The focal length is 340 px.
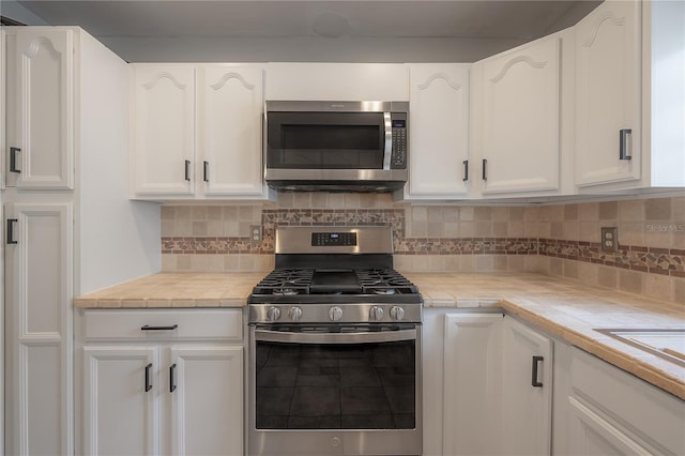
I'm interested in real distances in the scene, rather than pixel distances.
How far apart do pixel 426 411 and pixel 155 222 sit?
1826 millimetres

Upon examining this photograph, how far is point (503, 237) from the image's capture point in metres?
2.16

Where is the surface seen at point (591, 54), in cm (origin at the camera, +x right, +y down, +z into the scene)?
(98, -68, 134)

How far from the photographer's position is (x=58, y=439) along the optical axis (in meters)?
1.44

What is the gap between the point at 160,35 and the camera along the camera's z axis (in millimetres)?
2117

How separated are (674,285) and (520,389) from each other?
2.37 feet

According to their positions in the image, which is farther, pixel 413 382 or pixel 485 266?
pixel 485 266

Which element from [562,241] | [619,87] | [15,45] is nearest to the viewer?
[619,87]

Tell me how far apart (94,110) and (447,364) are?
194cm

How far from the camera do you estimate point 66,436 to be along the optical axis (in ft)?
4.71

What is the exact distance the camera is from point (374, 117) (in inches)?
67.3

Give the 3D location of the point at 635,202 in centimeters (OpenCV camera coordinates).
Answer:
(127, -11, 147)

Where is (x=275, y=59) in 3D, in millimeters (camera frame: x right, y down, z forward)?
(-420, -1059, 2133)

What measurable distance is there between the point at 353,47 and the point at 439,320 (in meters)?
1.70

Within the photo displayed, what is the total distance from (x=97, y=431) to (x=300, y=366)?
0.91 metres

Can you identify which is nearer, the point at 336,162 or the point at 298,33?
the point at 336,162

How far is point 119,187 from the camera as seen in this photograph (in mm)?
1723

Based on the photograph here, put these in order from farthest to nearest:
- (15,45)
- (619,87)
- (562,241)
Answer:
(562,241) → (15,45) → (619,87)

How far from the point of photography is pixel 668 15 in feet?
3.56

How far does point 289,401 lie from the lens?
1.46m

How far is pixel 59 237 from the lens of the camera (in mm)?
1422

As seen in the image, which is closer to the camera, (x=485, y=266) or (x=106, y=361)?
(x=106, y=361)

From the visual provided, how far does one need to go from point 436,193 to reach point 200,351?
1359 mm
